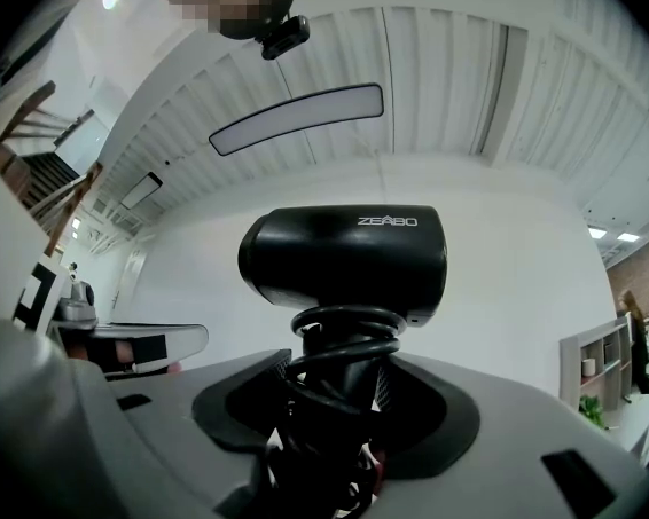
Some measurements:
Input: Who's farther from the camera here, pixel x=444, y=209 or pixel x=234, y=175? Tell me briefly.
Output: Pixel x=234, y=175, I'd say.
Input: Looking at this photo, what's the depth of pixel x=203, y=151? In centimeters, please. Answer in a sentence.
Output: The camera is 141.5 centimetres from pixel x=203, y=151.
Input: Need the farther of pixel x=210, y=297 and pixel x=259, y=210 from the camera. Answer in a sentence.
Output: I'd go with pixel x=259, y=210.
